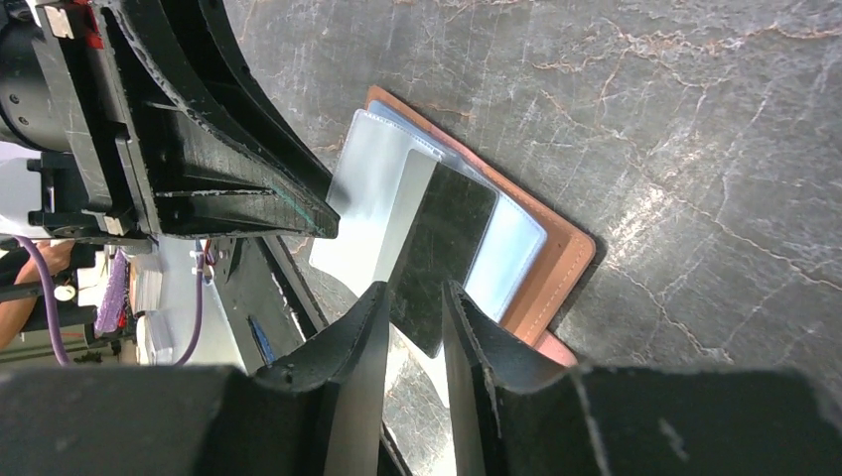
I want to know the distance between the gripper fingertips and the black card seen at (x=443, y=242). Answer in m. About 0.048 m
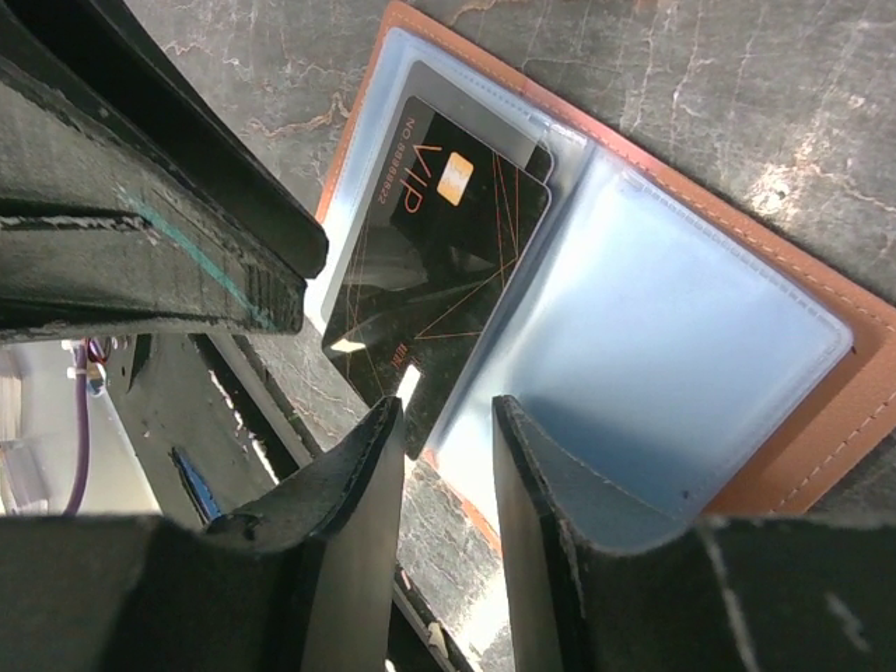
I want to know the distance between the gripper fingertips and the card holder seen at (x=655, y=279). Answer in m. About 0.059 m
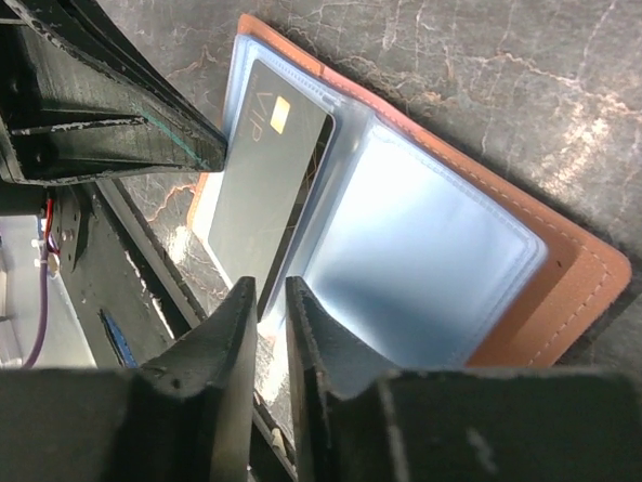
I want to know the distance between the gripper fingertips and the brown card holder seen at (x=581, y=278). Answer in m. About 0.084 m
